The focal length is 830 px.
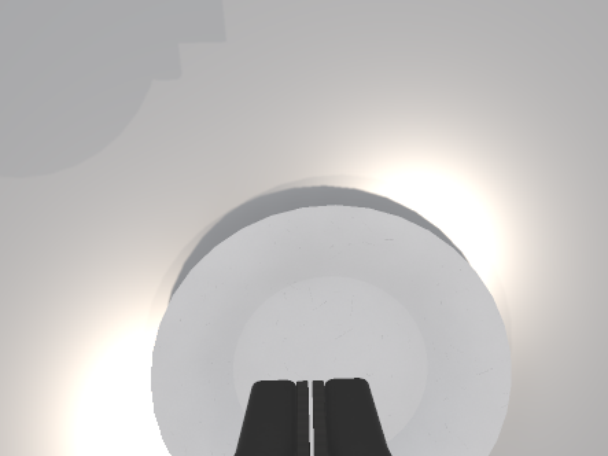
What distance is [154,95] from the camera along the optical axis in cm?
34.3

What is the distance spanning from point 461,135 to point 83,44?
0.161 meters

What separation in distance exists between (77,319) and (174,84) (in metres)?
0.111

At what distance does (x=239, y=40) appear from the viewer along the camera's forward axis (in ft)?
1.112

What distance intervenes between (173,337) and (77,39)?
128 millimetres

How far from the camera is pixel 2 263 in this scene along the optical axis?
356 mm

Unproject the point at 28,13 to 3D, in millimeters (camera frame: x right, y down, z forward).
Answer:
(-111, -87, 335)

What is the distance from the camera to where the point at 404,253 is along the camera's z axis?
344mm

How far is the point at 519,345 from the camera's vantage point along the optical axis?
0.368m

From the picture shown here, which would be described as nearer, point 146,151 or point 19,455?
point 146,151

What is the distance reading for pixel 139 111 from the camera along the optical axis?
344 mm

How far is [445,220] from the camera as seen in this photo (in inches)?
14.00

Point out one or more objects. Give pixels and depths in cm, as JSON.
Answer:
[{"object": "plate", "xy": [335, 326], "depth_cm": 36.0}]

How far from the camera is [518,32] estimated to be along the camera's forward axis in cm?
34.0

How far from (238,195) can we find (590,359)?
0.174 metres

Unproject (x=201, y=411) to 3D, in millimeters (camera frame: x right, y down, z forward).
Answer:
(-45, 79, 359)
